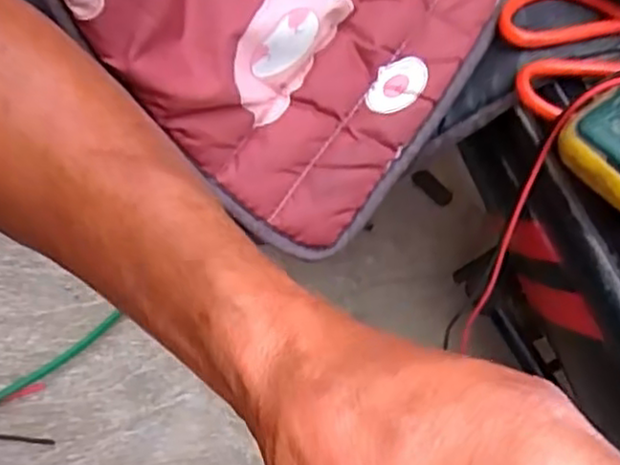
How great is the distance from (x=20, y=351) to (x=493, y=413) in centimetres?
61.0

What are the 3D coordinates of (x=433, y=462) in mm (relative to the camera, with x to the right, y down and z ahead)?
(31, 58, 169)

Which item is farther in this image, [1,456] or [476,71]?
[1,456]

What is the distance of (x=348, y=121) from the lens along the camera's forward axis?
50.6 centimetres

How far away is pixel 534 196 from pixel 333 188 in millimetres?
141

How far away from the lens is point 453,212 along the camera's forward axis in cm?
91.7

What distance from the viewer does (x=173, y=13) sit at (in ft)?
1.39

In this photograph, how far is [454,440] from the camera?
0.556ft

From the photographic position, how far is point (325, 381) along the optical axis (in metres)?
0.19

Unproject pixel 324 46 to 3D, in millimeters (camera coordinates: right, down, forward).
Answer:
(11, -121, 495)

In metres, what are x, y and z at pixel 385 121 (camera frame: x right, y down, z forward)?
(0.053, -0.075, 0.507)

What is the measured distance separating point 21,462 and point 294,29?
44.2 centimetres

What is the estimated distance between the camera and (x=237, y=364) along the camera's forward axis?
204mm

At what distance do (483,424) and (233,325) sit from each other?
0.258 feet

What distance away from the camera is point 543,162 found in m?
0.47

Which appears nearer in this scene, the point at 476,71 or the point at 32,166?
the point at 32,166

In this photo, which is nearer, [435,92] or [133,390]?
[435,92]

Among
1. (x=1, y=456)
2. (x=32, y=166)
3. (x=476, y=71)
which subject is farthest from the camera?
(x=1, y=456)

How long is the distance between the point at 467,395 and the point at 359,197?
347 millimetres

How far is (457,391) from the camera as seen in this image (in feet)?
0.58

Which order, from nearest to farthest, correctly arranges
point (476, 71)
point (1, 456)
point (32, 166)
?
point (32, 166), point (476, 71), point (1, 456)

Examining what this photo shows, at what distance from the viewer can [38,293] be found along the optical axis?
73.7 centimetres

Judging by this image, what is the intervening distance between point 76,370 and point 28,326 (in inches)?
2.78
